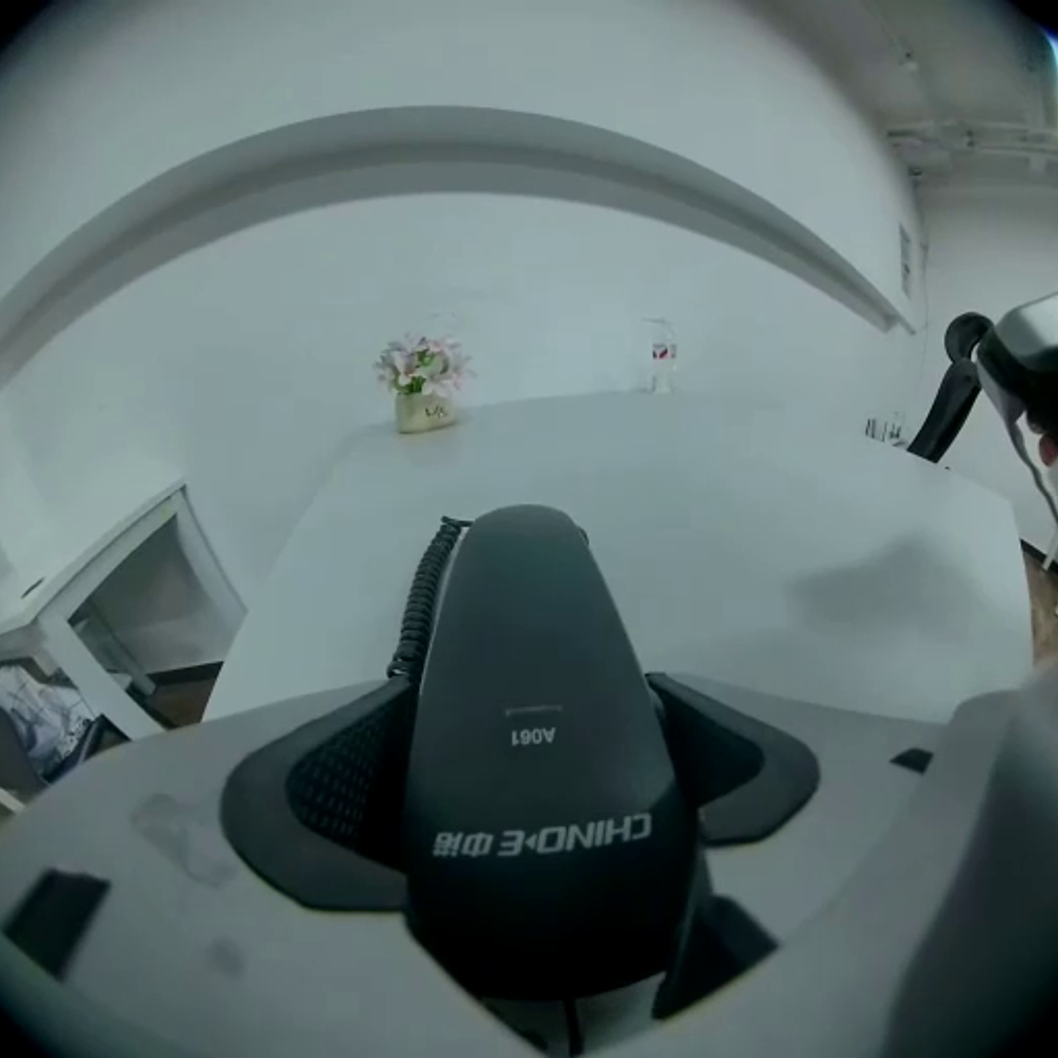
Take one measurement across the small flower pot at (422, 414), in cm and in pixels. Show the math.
Real span: about 11.8 cm
Edges: (395, 413), (455, 413)
Span in pixels = 455 - 395 = 60 px
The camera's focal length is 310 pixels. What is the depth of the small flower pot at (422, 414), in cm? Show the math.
Depth = focal length * real span / span in pixels = 310 * 11.8 / 60 = 61.0 cm
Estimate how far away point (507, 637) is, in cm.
10.0
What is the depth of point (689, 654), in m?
0.135
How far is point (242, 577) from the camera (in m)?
0.731
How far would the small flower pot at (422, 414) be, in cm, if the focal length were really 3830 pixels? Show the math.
Depth = focal length * real span / span in pixels = 3830 * 11.8 / 60 = 753.2 cm
